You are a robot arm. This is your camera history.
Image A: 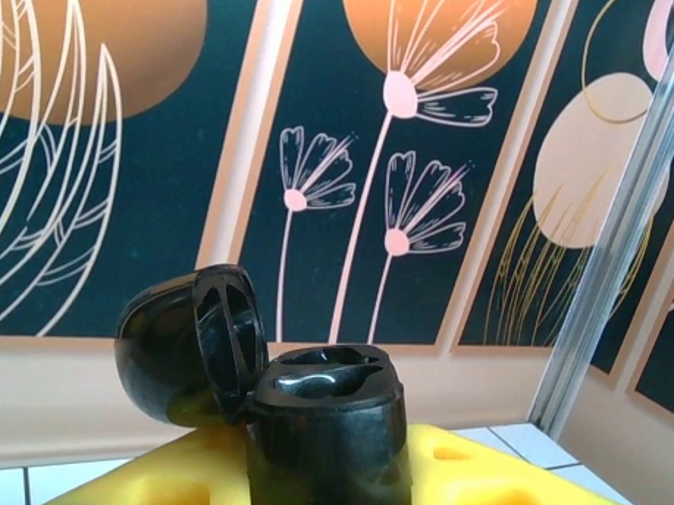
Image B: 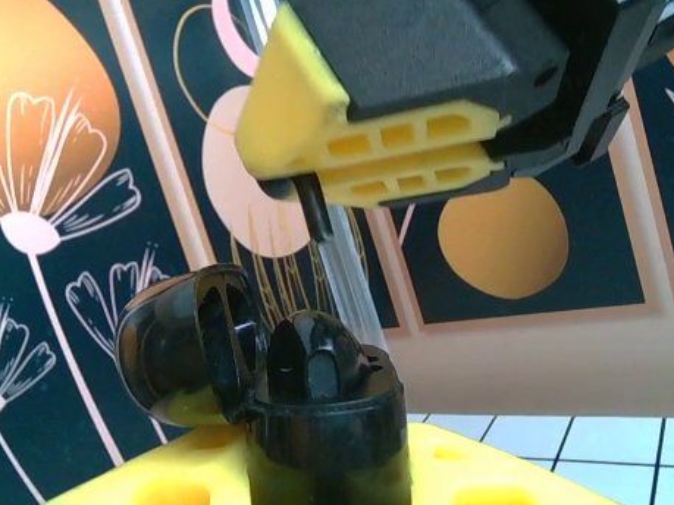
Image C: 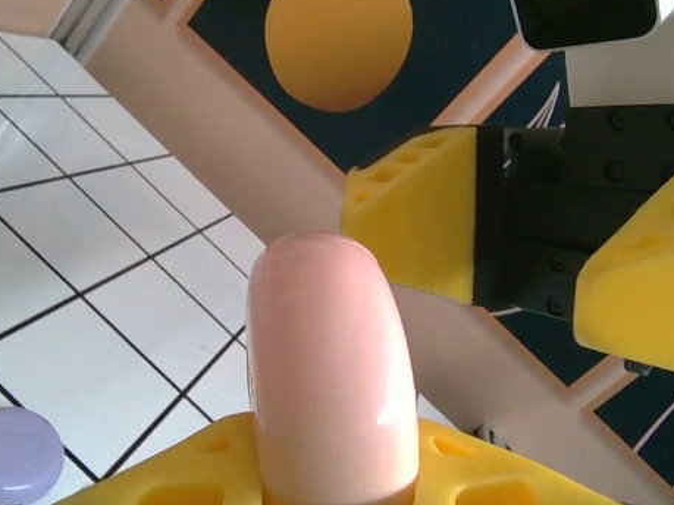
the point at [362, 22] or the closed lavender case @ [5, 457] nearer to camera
closed lavender case @ [5, 457]
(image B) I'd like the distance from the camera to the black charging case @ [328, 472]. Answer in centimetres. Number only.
6.4
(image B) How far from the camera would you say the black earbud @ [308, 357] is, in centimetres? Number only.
7.1
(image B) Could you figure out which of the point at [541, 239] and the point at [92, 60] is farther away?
point at [541, 239]
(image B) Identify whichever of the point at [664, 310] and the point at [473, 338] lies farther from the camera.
point at [473, 338]
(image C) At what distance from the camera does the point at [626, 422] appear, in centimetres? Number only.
72.3
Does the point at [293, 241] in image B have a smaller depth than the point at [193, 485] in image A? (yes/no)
no
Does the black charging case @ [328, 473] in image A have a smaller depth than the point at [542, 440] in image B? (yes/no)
yes
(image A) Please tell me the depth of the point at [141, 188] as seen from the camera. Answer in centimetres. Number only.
52.3
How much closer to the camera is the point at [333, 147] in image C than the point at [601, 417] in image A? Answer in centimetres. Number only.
16.9
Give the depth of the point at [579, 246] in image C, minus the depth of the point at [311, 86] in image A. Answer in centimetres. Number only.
-38.3
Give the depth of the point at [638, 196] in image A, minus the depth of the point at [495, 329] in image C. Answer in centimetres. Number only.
11.9
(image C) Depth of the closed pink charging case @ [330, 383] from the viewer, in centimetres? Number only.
6.8
